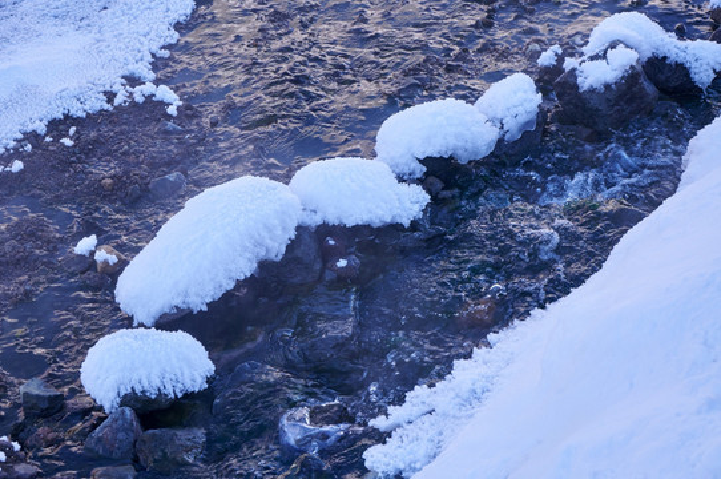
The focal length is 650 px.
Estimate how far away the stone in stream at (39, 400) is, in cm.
478.1
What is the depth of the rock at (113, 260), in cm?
593.4
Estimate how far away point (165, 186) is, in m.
6.75
